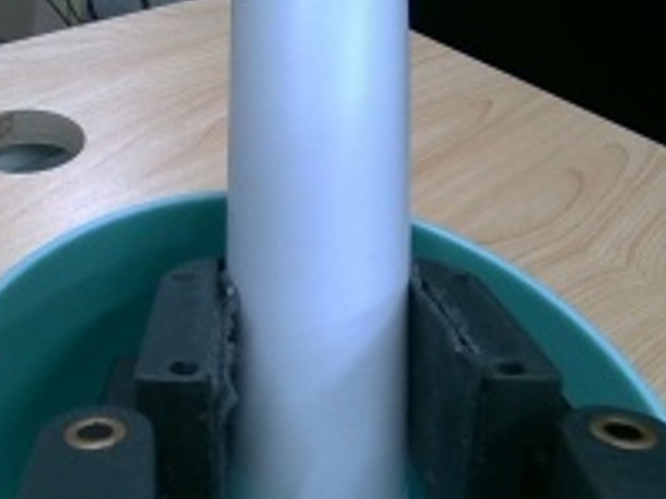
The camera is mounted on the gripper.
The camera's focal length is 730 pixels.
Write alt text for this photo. A robot gripper holds a smooth, pale cylindrical object upright over a round container on a wood-grain table.
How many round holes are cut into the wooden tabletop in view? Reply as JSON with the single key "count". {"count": 1}
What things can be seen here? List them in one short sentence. In view are a white cylindrical object, dark gripper fingers, a teal round container, a wood-grain tabletop with a hole in it, and some cables in the background.
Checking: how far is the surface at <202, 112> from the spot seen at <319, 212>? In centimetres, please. 25.5 cm.
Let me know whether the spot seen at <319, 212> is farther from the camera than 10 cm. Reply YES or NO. NO.
